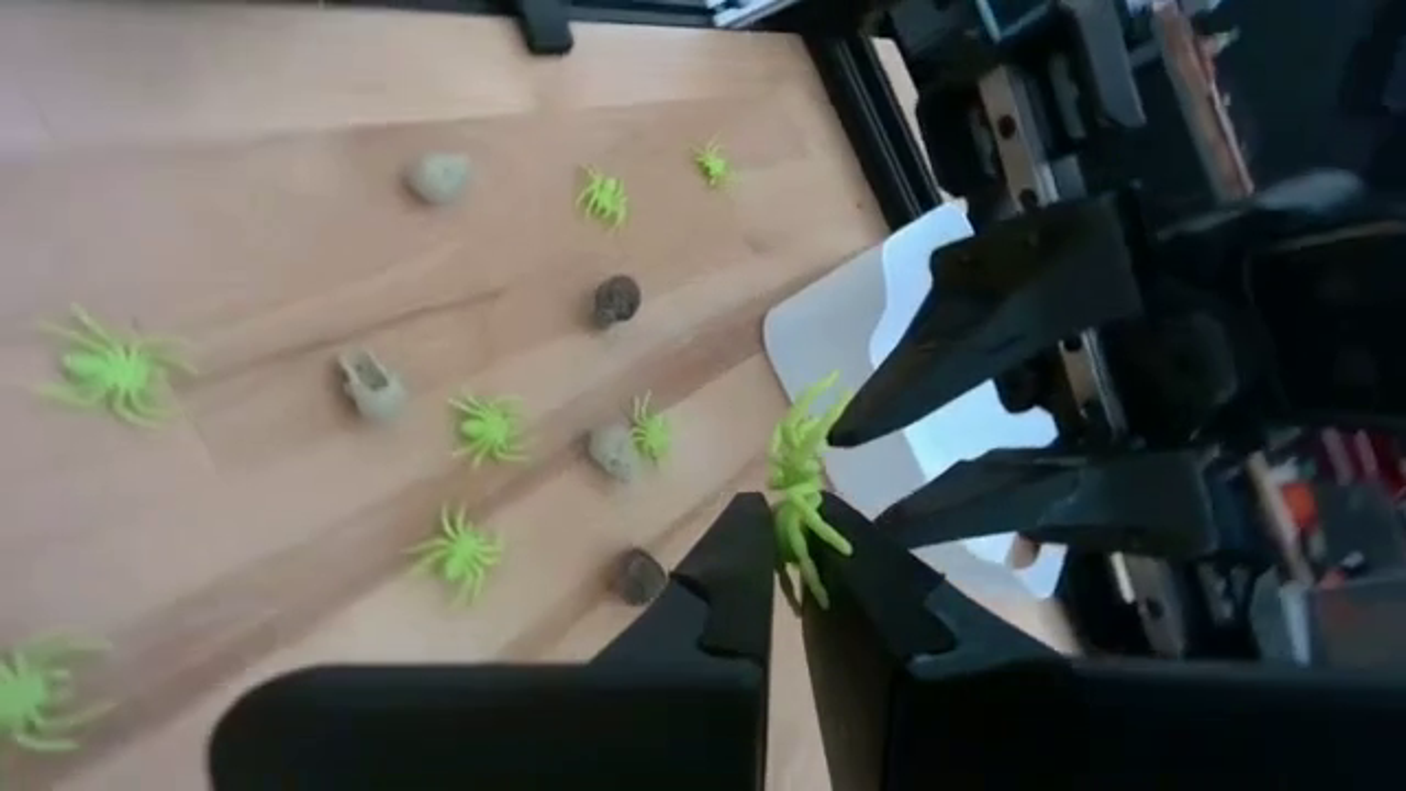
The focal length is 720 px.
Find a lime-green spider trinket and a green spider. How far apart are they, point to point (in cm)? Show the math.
Lime-green spider trinket: pixel (651, 431), depth ≈ 30.0 cm
Green spider: pixel (491, 420), depth ≈ 24.7 cm
Offset across the image ≈ 5.2 cm
Depth offset = 30.0 - 24.7 = 5.3 cm
Distance = √(offset across the image² + depth offset²) = √(5.2² + 5.3²) = 7.4 cm
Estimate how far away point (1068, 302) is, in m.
0.170
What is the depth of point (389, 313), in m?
0.235
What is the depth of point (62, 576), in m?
0.160
